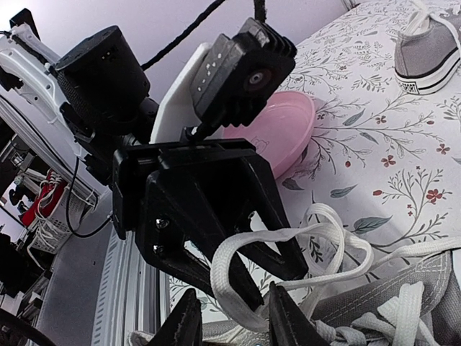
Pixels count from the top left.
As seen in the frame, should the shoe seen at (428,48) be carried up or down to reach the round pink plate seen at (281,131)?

down

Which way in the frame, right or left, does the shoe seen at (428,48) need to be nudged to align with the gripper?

left

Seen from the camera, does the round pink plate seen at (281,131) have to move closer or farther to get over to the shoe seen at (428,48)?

closer

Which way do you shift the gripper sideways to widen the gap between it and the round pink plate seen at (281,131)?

left

